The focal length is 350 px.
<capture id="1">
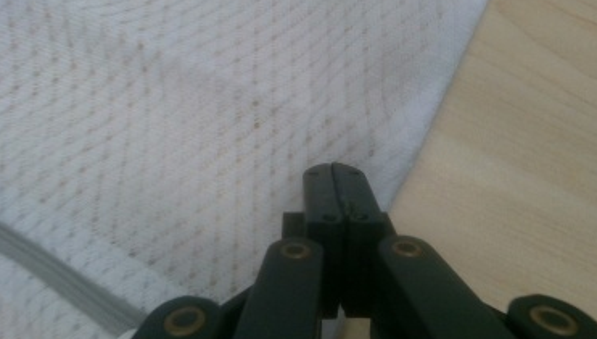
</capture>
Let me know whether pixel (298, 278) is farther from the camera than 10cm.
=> No.
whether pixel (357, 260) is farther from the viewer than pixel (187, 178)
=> No.
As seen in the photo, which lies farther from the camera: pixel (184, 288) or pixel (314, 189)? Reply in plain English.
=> Pixel (184, 288) is further away.
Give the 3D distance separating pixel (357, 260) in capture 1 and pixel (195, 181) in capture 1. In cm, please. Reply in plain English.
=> Roughly 8cm.
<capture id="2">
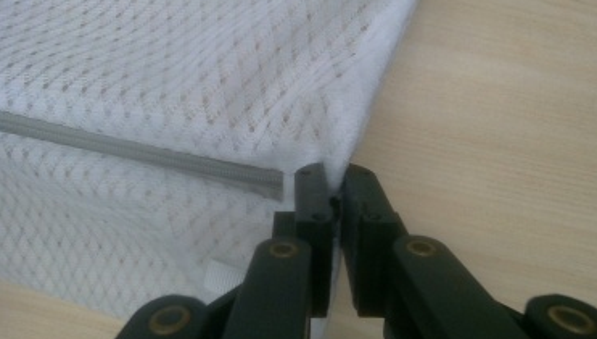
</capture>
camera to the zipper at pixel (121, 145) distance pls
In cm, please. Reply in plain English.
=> It's about 14cm away.
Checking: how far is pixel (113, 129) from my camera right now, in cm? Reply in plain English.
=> It's about 14cm away.
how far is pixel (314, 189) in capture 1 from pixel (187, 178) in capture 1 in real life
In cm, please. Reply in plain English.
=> 6cm or so.
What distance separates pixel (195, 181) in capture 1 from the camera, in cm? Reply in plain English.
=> About 13cm from the camera.
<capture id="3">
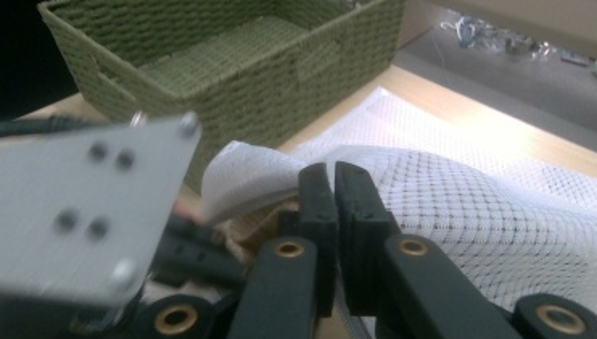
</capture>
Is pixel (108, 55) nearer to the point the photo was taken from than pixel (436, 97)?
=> Yes.
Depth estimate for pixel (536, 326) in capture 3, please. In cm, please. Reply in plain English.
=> That's 5cm.
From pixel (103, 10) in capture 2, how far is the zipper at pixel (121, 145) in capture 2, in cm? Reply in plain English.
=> approx 7cm
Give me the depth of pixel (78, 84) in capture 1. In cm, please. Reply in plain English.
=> 14cm, roughly.
